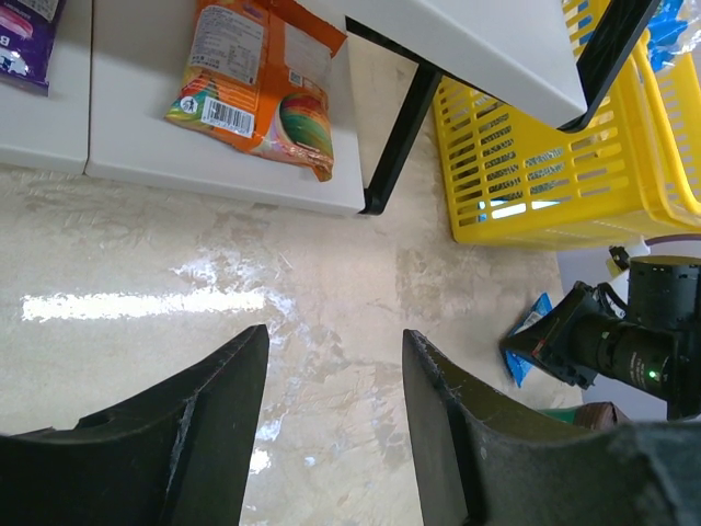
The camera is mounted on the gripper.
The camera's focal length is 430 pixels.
Operator: By how much should the gripper move forward to bring its tips level with the dark-purple bag seen at 37,19?
(A) 34.5 centimetres
(B) 18.9 centimetres
Robot: (B) 18.9 centimetres
Operator: How far does the hand have to reach forward to get level with the orange candy bag seen at 259,65?
(A) 50.2 centimetres
(B) 24.6 centimetres
Robot: (B) 24.6 centimetres
Operator: Compute the lateral displacement of the dark-purple bag seen at 37,19 from the center of the fingertips.
(A) left by 17.5 centimetres
(B) right by 17.5 centimetres
Robot: (A) left by 17.5 centimetres
Operator: How far left or right of the fingertips is the orange candy bag seen at 259,65?
(A) left by 6.4 centimetres
(B) right by 6.4 centimetres
Robot: (A) left by 6.4 centimetres
Operator: how far left-right is the yellow basket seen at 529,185 relative to the hand
(A) left by 18.7 centimetres
(B) right by 18.7 centimetres
Robot: (B) right by 18.7 centimetres
